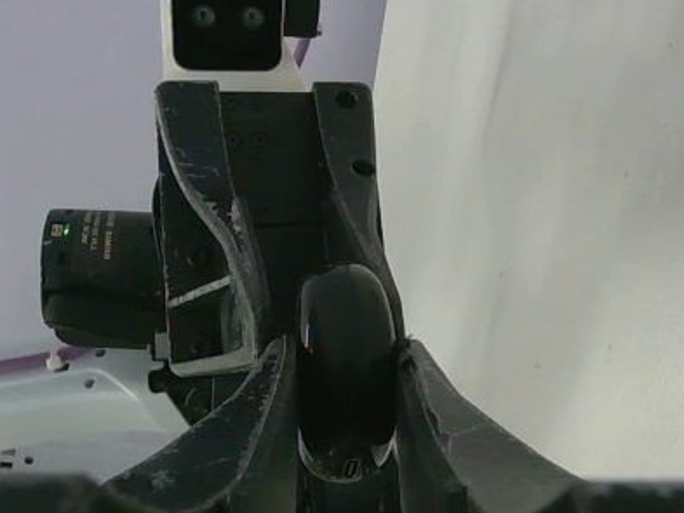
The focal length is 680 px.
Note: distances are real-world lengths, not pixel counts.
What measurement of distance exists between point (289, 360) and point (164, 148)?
0.13 metres

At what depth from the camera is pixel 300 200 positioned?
22.5 centimetres

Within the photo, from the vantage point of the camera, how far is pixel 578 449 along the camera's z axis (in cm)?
33.4

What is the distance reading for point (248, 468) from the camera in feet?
0.26

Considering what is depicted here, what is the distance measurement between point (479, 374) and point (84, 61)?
0.51 m

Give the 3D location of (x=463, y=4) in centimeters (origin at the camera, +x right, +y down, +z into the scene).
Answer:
(8.9, -18.5, 49.9)

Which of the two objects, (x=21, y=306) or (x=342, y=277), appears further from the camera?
(x=21, y=306)

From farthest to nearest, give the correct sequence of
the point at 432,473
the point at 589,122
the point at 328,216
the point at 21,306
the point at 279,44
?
the point at 21,306 → the point at 589,122 → the point at 279,44 → the point at 328,216 → the point at 432,473

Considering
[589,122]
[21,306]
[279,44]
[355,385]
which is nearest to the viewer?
[355,385]

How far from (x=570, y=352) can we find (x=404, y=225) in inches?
10.73

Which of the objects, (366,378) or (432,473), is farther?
(366,378)

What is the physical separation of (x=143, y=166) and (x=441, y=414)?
27.77 inches

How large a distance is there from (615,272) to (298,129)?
0.557 ft

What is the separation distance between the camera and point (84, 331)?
0.31 metres

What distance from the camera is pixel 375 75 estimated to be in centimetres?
76.4

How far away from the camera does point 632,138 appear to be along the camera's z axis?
0.31 metres

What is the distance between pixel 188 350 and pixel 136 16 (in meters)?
0.57

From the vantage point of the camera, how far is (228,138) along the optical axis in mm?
231

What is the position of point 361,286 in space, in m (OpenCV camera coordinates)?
(0.004, 0.006, 0.140)

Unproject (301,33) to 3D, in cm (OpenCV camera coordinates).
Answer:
(-1.6, -8.7, 26.8)

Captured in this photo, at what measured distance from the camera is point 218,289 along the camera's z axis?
208mm

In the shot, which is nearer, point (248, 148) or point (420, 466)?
point (420, 466)

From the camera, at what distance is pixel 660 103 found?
0.949 ft
